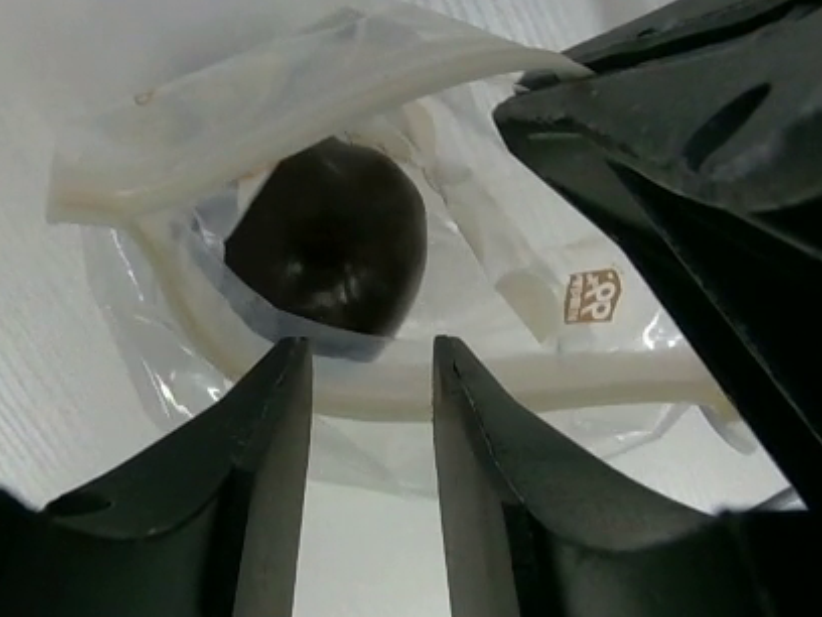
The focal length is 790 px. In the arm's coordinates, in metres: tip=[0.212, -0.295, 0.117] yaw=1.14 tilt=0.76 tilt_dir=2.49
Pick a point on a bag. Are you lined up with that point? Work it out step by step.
Bag: at (542, 295)
Going straight down, the gripper lands at: (306, 264)
Offset right in the image ≈ 0.070 m
Offset up in the image ≈ -0.009 m
Image right, in the arm's axes = (cos(yaw), sin(yaw)) = (cos(1.14), sin(1.14)) = (0.418, 0.909)
Image up, in the arm's axes = (-sin(yaw), cos(yaw)) = (-0.909, 0.418)
Move = offset right * image right + offset up * image up = 0.070 * (0.418, 0.909) + (-0.009) * (-0.909, 0.418) = (0.037, 0.060) m
Target = tip + move = (0.212, -0.295) + (0.037, 0.060) = (0.249, -0.235) m
Distance to move = sqrt(0.037^2 + 0.060^2) = 0.070 m
Lined up (within 0.02 m)? 0.070 >= 0.02, so no
